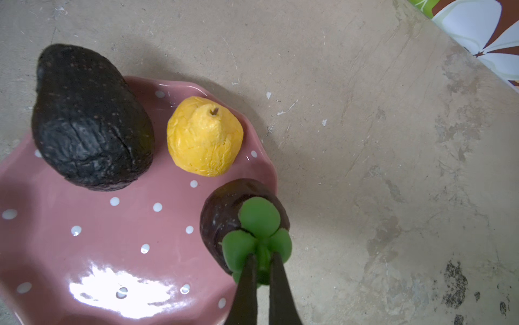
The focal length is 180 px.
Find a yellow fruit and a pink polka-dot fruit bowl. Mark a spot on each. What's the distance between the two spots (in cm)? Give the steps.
Yellow fruit: pixel (204, 127), depth ~ 11.0 cm
Pink polka-dot fruit bowl: pixel (105, 257), depth ~ 13.9 cm
Difference in the image plane ~ 12.2 cm
Depth difference = 13.9 - 11.0 = 2.9 cm
Straight-line distance = sqrt(difference in the image plane**2 + depth difference**2) = sqrt(12.2**2 + 2.9**2) = 12.5 cm
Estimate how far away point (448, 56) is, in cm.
28.2
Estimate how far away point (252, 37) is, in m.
0.197
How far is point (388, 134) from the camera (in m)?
0.236
